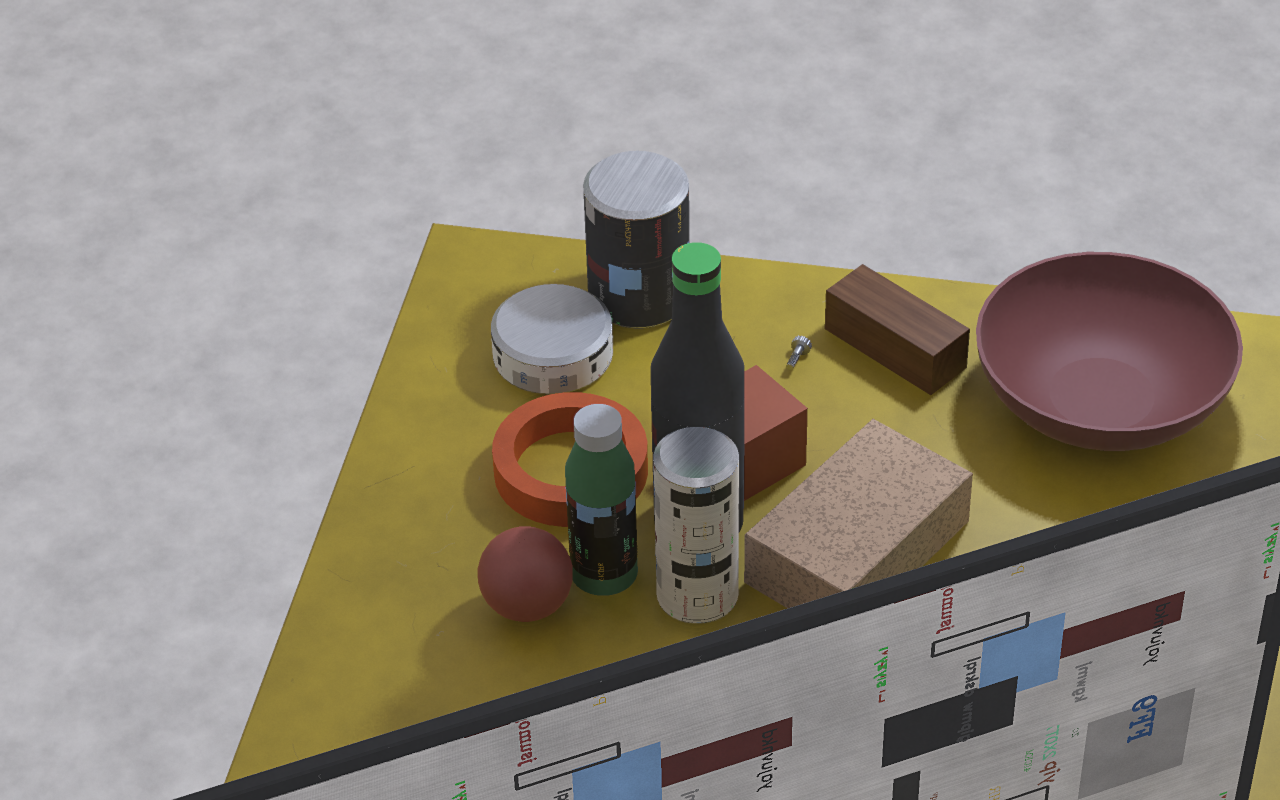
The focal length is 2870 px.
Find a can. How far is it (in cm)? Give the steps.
Location: (696, 524)
Edge pixels: (655, 525), (738, 525)
Span in pixels = 738 - 655 = 83 px
Real span ~ 5.2 cm
Depth = focal length * real span / span in pixels = 2870 * 5.2 / 83 = 179.8 cm
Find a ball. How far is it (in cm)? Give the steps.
Location: (525, 574)
Edge pixels: (525, 526), (525, 621)
Span in pixels = 621 - 526 = 95 px
Real span ~ 6.0 cm
Depth = focal length * real span / span in pixels = 2870 * 6.0 / 95 = 181.3 cm
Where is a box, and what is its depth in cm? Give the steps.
Location: (858, 519)
Edge pixels: (776, 601), (938, 455)
Span in pixels = sqrt((938 - 776)**2 + (601 - 455)**2) = 218 px
Real span ~ 14.7 cm
Depth = focal length * real span / span in pixels = 2870 * 14.7 / 218 = 193.5 cm
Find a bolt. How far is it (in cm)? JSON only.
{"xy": [799, 350], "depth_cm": 202.5}
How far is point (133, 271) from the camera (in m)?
3.436
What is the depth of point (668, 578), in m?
1.831
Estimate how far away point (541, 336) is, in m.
2.004
